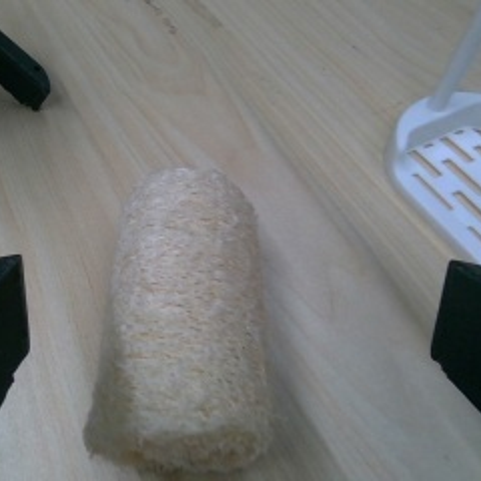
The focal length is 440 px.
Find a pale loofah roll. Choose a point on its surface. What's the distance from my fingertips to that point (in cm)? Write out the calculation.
Where the fingertips would meet: pixel (220, 265), depth ~ 11.2 cm
Pale loofah roll: pixel (187, 321), depth ~ 10.9 cm
Ahead = object depth - fingertip depth = 10.9 - 11.2 = -0.3 cm
Right of the fingertips ~ -0.8 cm
Down from the fingertips ~ 1.4 cm
Total distance = sqrt(ahead**2 + right**2 + down**2) = sqrt((-0.3)**2 + (-0.8)**2 + 1.4**2) = 1.6 cm
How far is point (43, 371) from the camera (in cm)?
15.3
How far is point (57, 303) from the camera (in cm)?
16.7
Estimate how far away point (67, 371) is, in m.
0.152
